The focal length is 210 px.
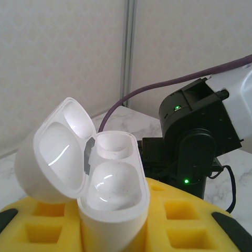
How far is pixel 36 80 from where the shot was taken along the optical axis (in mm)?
575

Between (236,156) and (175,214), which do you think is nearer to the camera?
(175,214)

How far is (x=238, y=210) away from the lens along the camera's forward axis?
0.450m

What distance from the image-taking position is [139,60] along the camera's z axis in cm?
86.0

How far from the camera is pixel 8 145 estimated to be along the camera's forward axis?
57.8 cm

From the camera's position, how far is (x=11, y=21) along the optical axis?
0.463 m

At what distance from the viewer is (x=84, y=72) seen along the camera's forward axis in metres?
0.718

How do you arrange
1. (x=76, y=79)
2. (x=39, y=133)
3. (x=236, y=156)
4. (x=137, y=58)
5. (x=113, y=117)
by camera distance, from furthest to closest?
(x=137, y=58) > (x=113, y=117) > (x=76, y=79) > (x=236, y=156) > (x=39, y=133)

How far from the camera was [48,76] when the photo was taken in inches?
23.71

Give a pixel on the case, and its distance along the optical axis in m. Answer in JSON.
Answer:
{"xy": [112, 183], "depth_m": 0.068}

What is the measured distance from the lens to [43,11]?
519 millimetres

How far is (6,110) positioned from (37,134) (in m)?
0.560

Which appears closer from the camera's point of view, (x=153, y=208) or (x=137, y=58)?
(x=153, y=208)

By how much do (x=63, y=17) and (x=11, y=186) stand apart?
0.472 meters

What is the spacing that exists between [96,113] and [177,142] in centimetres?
68.4

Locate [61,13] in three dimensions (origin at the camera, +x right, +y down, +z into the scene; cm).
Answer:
(-18.2, -31.4, 56.2)

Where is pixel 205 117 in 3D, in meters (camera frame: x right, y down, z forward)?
(0.073, -0.008, 0.193)

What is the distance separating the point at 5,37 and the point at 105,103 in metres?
0.476
